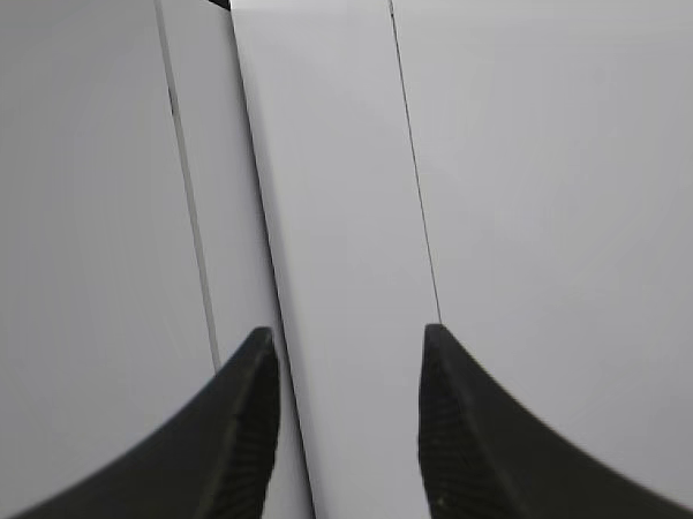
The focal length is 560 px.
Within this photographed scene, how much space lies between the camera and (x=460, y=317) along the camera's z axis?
0.563m

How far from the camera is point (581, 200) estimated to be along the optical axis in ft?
1.606

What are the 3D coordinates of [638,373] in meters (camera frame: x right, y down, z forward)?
(0.247, 0.096, 0.484)

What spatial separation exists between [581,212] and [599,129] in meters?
0.071

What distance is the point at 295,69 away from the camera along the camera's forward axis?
24.28 inches

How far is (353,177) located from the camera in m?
0.605

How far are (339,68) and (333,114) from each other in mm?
47

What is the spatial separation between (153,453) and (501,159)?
489mm

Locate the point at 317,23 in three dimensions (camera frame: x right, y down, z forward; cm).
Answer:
(-3.0, -24.9, 59.5)

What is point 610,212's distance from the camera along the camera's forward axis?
1.572 feet

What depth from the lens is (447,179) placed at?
54.8cm

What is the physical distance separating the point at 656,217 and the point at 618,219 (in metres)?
0.028

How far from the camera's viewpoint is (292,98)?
0.625 metres

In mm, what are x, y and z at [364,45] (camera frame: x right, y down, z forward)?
(19, -217, 571)

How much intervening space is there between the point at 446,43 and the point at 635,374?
340 mm

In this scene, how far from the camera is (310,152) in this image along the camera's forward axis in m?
0.625

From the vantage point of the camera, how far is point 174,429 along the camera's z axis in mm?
81

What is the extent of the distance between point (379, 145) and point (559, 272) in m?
0.216

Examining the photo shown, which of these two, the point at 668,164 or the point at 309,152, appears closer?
the point at 668,164
